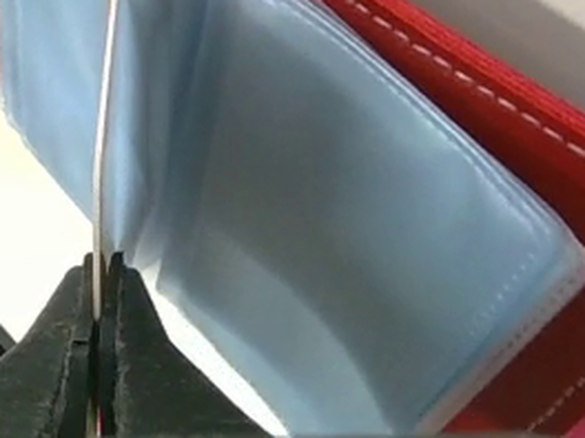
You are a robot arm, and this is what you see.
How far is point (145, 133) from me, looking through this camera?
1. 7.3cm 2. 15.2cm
2
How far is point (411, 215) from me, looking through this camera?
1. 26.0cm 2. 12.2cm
2
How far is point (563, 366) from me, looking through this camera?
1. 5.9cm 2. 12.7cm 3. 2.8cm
2
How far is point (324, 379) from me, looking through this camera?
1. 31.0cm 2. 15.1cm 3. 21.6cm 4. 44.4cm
2
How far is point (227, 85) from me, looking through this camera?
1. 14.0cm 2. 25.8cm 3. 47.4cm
1
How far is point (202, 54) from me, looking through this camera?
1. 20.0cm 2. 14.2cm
2
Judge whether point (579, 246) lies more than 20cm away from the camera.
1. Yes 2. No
2
